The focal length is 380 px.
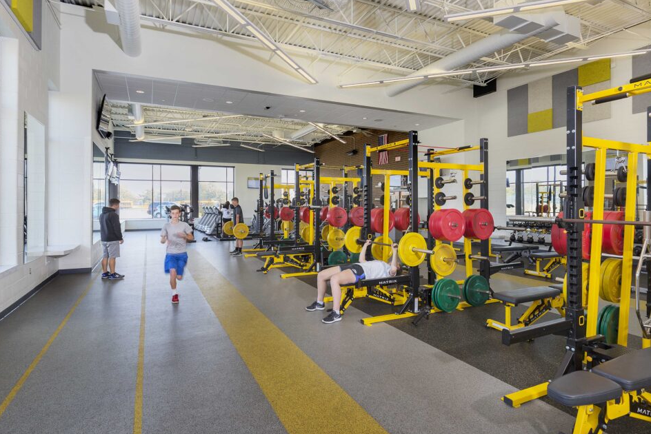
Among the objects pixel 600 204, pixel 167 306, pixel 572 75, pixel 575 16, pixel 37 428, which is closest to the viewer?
pixel 37 428

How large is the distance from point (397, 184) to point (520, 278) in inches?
283

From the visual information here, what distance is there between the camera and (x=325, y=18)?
589 centimetres

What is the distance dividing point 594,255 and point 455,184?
840 cm

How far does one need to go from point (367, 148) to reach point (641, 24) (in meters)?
6.34

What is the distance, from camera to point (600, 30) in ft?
23.6

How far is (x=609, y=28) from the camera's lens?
7168 millimetres

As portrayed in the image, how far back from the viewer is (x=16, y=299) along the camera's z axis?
4.43 meters

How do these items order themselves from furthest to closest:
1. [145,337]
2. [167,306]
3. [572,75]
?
[572,75] > [167,306] > [145,337]

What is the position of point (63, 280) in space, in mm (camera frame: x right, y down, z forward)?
(-3997, 974, 5868)

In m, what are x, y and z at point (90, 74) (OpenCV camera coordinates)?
(-3.95, -2.41, 6.53)

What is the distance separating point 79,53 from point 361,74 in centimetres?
550

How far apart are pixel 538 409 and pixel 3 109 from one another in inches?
220

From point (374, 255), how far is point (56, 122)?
5467 millimetres

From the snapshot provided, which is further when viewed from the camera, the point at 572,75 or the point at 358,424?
the point at 572,75

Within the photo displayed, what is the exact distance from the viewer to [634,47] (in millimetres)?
7229

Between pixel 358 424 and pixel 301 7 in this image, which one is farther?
pixel 301 7

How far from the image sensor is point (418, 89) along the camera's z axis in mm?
9664

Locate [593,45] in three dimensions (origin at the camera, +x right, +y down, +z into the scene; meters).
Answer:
(5.54, -3.54, 7.92)

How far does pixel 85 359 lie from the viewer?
2.98 metres

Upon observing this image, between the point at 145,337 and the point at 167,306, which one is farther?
the point at 167,306

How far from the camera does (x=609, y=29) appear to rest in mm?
7191

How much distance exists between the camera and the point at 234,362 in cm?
293
